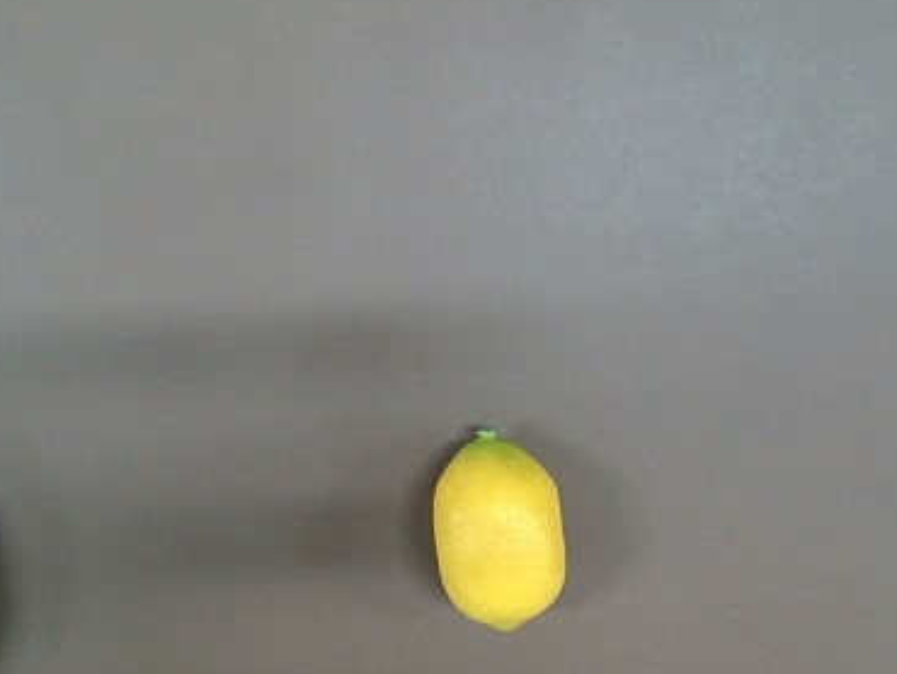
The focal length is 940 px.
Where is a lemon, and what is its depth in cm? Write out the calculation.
Position in the image: (498, 529)
Edge pixels: (499, 437), (499, 626)
Size in the image = 626 - 437 = 189 px
Physical size ~ 8.6 cm
Distance = focal length * physical size / size in the image = 940 * 8.6 / 189 = 42.8 cm
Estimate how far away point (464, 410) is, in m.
0.456
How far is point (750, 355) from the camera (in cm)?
44.9
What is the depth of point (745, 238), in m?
0.438
